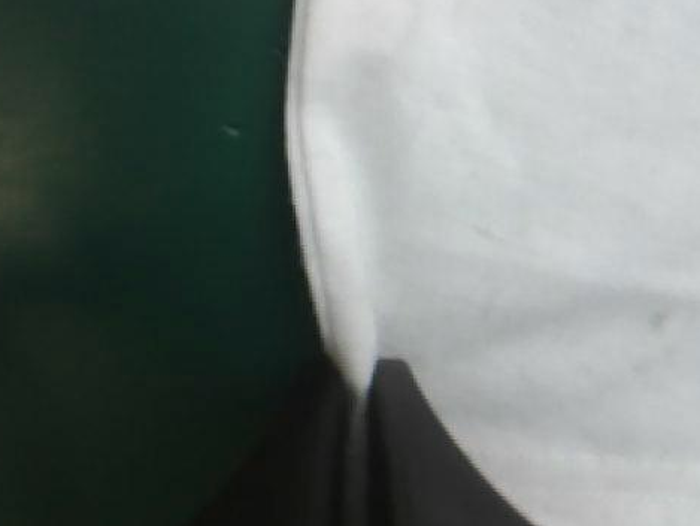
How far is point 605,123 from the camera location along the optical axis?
10.4cm

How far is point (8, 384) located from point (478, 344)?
0.231ft

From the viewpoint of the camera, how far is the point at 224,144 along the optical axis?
0.100 meters

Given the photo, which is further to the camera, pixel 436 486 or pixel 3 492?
pixel 3 492

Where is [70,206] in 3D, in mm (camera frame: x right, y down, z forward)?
(-38, -8, 102)

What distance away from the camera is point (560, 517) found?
0.422ft

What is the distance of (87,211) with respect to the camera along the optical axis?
4.02 inches

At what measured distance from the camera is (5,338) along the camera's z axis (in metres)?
0.108

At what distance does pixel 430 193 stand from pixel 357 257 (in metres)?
0.014

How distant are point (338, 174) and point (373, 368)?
3.0cm

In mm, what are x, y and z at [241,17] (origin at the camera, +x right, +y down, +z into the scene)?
(-14, -32, 94)

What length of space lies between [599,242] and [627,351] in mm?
20

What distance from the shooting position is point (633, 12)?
0.324 ft

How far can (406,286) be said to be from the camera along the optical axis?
0.360 feet

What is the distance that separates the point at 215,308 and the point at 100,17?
0.043m

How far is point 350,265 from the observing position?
0.352 feet

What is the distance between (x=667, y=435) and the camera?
12.5 centimetres

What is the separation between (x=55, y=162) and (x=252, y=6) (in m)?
0.034

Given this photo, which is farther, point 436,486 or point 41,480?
point 41,480

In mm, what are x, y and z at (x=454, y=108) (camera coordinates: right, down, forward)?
(14, -21, 101)

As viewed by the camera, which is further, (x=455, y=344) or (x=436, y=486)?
(x=455, y=344)
